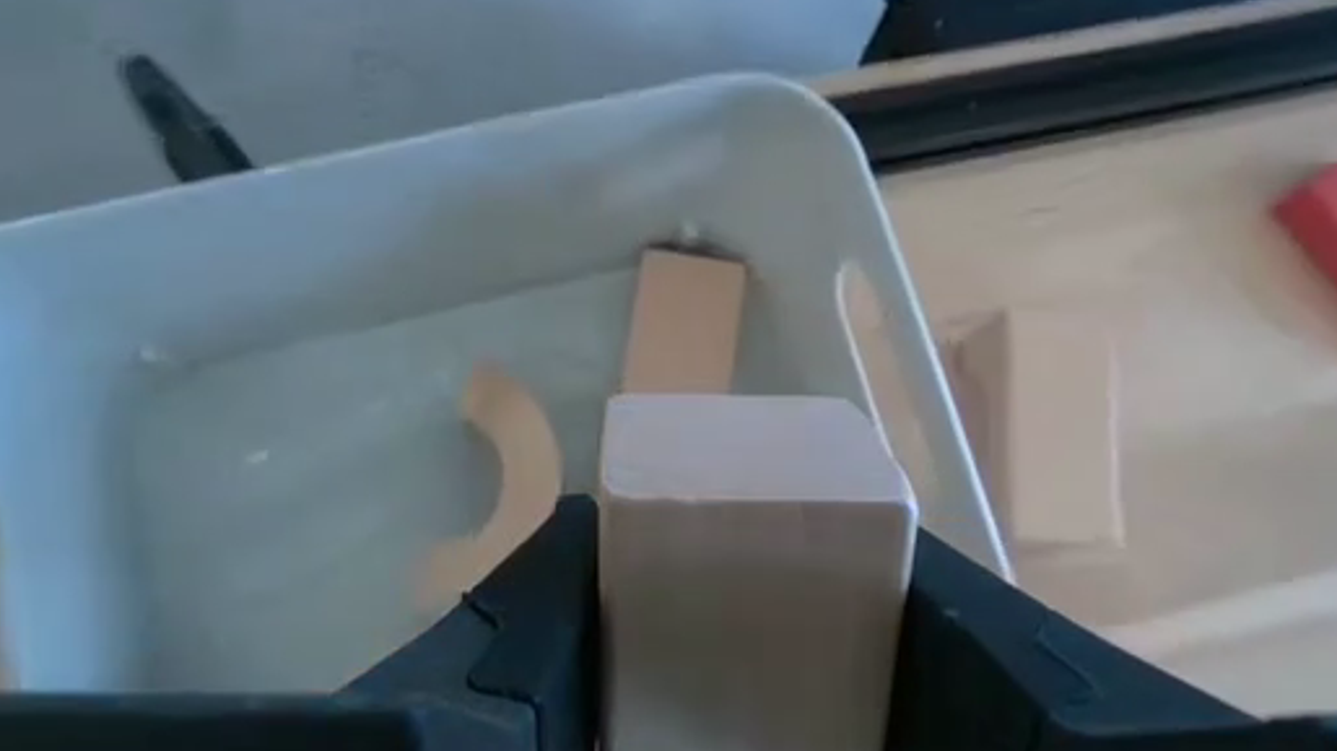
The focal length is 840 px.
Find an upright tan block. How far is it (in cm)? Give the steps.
Position in the image: (754, 601)
Endpoints: (603, 623), (899, 623)
Size in the image = 899 - 603 = 296 px
True size ≈ 2.8 cm
Depth = focal length * true size / size in the image = 840 * 2.8 / 296 = 7.9 cm
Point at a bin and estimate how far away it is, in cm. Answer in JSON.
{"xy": [19, 346], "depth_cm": 18.3}
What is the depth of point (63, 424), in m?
0.204
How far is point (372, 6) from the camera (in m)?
1.181
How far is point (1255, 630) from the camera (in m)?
0.240
